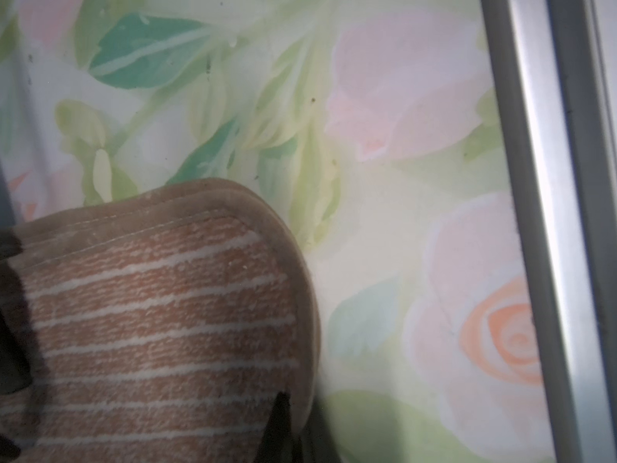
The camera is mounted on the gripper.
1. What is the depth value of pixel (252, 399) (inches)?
approx. 3.5 in
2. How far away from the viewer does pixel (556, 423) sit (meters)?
approx. 0.081 m
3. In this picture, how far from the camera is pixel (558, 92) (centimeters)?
approx. 7.8 cm
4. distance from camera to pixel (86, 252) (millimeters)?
approx. 99 mm
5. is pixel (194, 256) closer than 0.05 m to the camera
no
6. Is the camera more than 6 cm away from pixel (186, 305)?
yes
